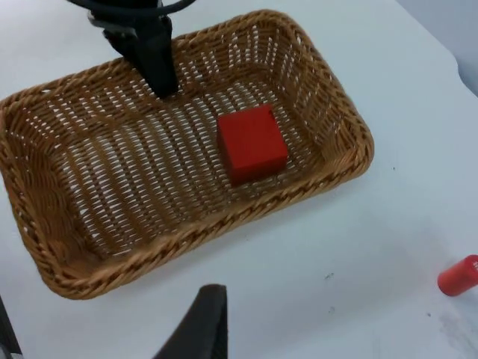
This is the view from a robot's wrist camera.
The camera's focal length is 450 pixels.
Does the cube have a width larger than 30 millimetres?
yes
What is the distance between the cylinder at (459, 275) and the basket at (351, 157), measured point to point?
168 millimetres
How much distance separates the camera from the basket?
465 millimetres
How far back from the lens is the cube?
507 millimetres
